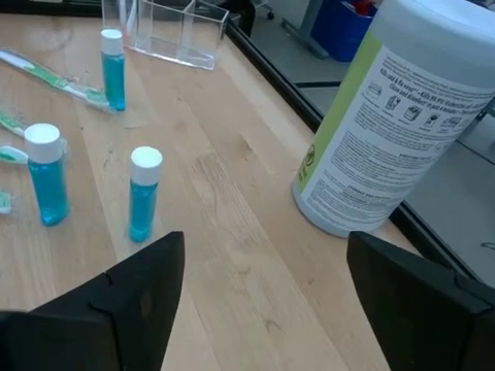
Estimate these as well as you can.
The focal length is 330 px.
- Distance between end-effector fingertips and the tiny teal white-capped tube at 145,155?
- about 15.5 cm
